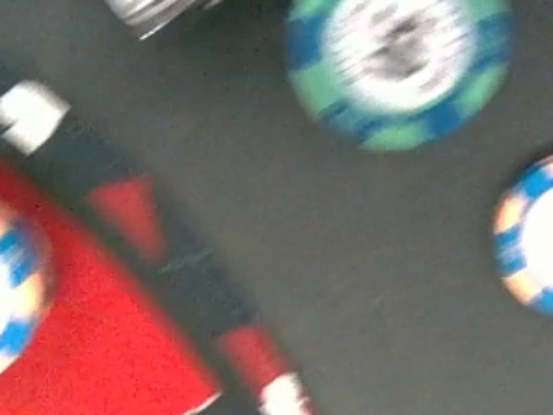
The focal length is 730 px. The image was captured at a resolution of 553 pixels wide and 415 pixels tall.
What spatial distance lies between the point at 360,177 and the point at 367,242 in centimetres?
1.6

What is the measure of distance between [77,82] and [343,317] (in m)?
0.088

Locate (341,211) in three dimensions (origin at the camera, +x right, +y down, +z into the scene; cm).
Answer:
(1.7, 0.1, 18.3)

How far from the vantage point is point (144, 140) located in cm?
18.5

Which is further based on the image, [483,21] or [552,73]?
[552,73]

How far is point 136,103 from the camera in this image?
185 mm

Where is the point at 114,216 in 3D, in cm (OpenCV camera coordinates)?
(-3.9, 0.2, 18.4)

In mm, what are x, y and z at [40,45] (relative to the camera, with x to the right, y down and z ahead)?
(-57, -39, 187)

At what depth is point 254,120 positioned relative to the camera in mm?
184

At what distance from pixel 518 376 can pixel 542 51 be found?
0.083m

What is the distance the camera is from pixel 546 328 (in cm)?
18.0

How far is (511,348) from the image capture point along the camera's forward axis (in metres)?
0.181

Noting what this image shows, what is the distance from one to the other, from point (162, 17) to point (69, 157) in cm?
4.7

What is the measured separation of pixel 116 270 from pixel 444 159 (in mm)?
86

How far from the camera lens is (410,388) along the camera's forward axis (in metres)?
0.182

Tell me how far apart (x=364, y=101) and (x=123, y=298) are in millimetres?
83

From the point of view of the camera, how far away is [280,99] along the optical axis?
184mm

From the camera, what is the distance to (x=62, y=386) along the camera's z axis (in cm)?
18.5

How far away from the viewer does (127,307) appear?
184mm

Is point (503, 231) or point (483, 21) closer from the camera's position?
point (483, 21)

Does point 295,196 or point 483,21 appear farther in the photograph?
point 295,196
